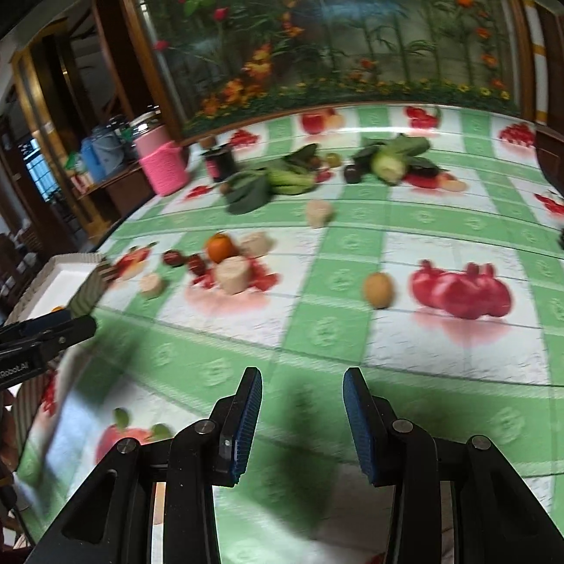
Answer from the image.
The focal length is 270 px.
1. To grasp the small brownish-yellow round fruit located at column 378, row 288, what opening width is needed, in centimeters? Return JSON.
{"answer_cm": 2.2}
